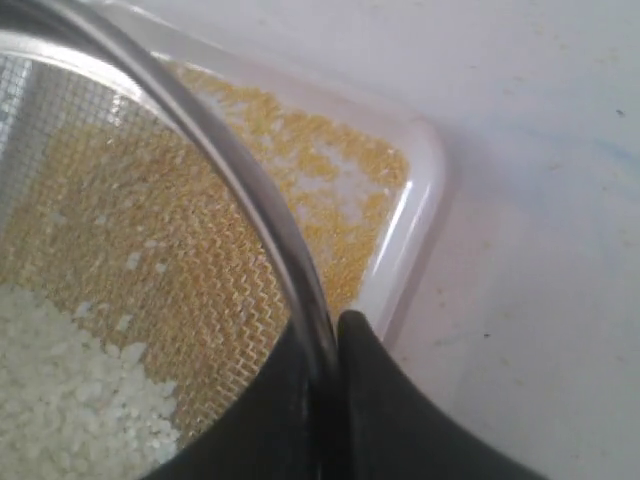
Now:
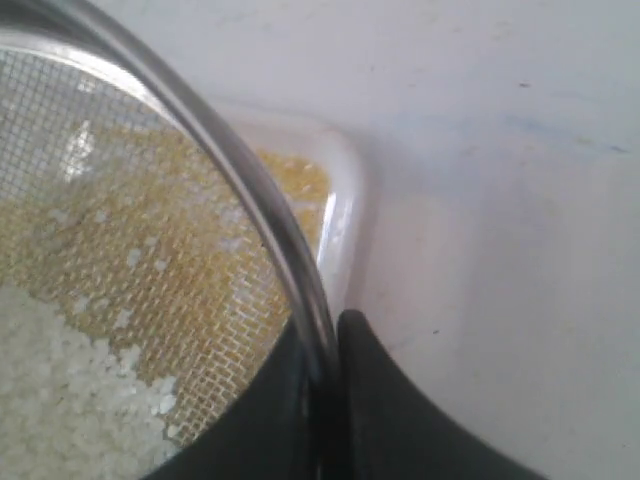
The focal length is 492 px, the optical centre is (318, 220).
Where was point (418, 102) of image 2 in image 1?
[512, 106]
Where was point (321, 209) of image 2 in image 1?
[395, 195]
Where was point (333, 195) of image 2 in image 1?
[410, 184]
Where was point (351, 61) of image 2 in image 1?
[452, 55]
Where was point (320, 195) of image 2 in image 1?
[397, 182]
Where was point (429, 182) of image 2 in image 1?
[507, 187]
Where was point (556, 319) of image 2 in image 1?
[608, 344]
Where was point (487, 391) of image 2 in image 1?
[526, 401]
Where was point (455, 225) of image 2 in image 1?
[525, 234]
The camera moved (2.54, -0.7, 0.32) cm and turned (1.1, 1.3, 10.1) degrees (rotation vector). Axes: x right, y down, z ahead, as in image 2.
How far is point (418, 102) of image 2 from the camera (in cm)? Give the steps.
In image 1: (512, 106)
Lens distortion: small
Without the rotation = (512, 106) rotated by (-1.1, -1.3, -10.1) degrees = (477, 86)
Disparity in x = 477 - 418 = 59 px
Pixels from centre = 477 - 318 = 159 px
Depth = (focal length × move right - pixels from centre × move ahead) / disparity = (492 × 2.54 - 159 × 0.32) / 59 = (1249.68 - 50.88) / 59 = 1198.8 / 59 = 20.3 cm
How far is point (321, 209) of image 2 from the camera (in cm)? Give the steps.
In image 1: (395, 195)
Lens distortion: small
Without the rotation = (395, 195) rotated by (-1.1, -1.3, -10.1) degrees = (379, 192)
Disparity in x = 379 - 321 = 58 px
Pixels from centre = 379 - 318 = 61 px
Depth = (focal length × move right - pixels from centre × move ahead) / disparity = (492 × 2.54 - 61 × 0.32) / 58 = (1249.68 - 19.52) / 58 = 1230.16 / 58 = 21.2 cm
